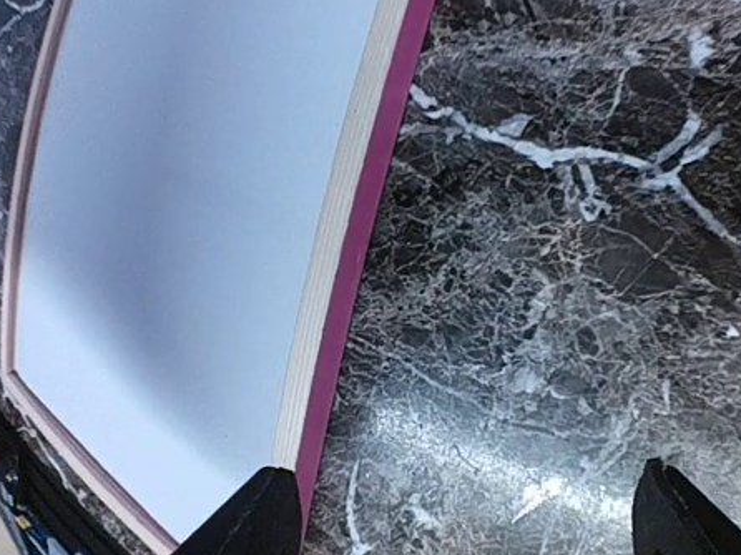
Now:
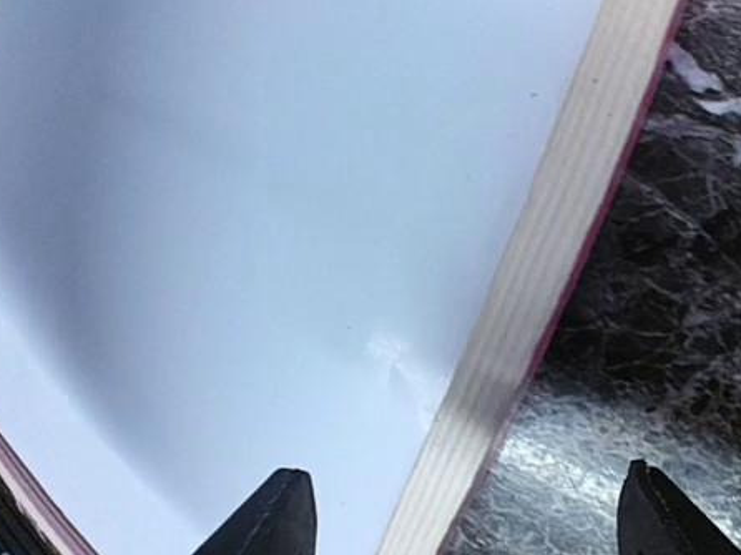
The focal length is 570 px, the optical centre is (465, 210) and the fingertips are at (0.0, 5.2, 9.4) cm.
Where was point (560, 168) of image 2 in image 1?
[343, 156]
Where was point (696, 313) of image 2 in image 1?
[437, 229]
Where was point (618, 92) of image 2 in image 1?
[365, 113]
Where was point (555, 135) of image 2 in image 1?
[340, 141]
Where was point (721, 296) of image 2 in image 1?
[448, 218]
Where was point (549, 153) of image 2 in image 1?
[338, 150]
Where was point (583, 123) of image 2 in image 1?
[351, 132]
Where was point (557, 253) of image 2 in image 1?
[344, 200]
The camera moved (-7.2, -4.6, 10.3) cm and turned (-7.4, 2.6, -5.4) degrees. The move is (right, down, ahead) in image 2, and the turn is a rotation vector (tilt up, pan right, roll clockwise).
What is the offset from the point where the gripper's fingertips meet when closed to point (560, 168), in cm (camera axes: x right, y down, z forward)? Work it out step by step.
Same point in image 1: (343, 156)
Lens distortion: small
Corrected for the turn = (343, 156) rotated by (7.4, -2.6, 5.4) degrees = (322, 66)
Disparity in x = 322 - 560 = -238 px
Pixels from centre = 322 - 465 = -143 px
Depth = (focal length * move right - pixels from centre * move ahead) / disparity = (570 * (-7.2) - (-143) * 10.3) / (-238) = (-4104 - (-1472.9)) / (-238) = -2631.1 / (-238) = 11.1 cm
Right of the camera = (x - centre x) * depth / focal length = (560 - 465) * 11.1 / 570 = 1.9 cm
Down from the camera = (y - centre y) * depth / focal length = (168 - 210) * 11.1 / 570 = -0.8 cm
Offset = (right, down, depth) - fingertips = (1.9, -0.8, 11.1) - (0.0, 5.2, 9.4) = (1.9, -6.0, 1.7) cm
Between the fingers? no
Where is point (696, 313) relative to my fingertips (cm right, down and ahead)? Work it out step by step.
Same point in image 1: (437, 229)
Lens distortion: noticeable, but triangulation still works here
Corrected for the turn = (437, 229) rotated by (7.4, -2.6, 5.4) degrees = (413, 151)
Disparity in x = 413 - 696 = -283 px
Pixels from centre = 413 - 465 = -52 px
Depth = (focal length * move right - pixels from centre * move ahead) / disparity = (570 * (-7.2) - (-52) * 10.3) / (-283) = (-4104 - (-535.6)) / (-283) = -3568.4 / (-283) = 12.6 cm
Right of the camera ~ 5.5 cm
Down from the camera ~ 2.4 cm
Offset = (right, down, depth) - fingertips = (5.5, 2.4, 12.6) - (0.0, 5.2, 9.4) = (5.5, -2.8, 3.2) cm
Between the fingers? no
